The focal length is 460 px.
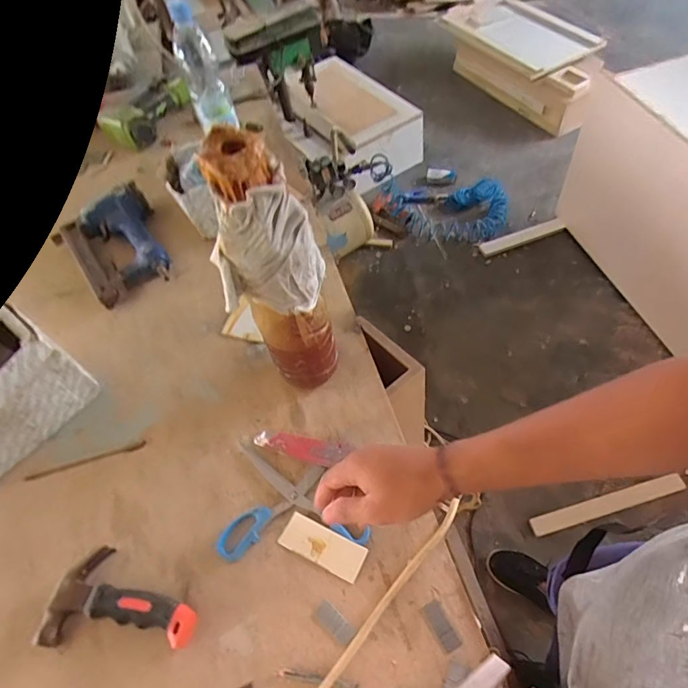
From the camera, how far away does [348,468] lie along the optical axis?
1.298 ft

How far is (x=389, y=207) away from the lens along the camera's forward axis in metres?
2.068

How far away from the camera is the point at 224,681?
0.443 metres

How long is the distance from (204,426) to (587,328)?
150.9 cm

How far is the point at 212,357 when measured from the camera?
0.693 meters

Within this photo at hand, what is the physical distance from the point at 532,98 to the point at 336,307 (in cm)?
220.9

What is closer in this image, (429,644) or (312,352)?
(429,644)

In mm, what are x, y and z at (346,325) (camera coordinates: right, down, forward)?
(8, -24, 701)

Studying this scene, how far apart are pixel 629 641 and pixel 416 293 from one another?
1.631 m

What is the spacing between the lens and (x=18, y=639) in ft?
1.628

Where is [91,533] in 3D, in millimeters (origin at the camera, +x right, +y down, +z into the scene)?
(-297, 228, 558)

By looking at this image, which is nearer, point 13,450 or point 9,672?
point 9,672

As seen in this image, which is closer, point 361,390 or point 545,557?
point 361,390

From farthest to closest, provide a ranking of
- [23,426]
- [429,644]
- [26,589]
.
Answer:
[23,426] → [26,589] → [429,644]

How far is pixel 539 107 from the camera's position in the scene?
236.4 centimetres

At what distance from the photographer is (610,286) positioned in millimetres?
1734

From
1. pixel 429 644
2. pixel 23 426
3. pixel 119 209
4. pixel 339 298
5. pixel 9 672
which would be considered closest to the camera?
pixel 429 644

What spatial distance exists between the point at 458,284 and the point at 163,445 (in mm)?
1465

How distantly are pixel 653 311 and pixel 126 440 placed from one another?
1780 mm

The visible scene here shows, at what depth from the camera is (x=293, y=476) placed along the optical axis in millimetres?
570

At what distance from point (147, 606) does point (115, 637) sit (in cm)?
5.4

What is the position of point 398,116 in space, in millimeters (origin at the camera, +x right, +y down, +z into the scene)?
(257, -987, 2158)

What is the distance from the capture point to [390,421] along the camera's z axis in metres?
0.597
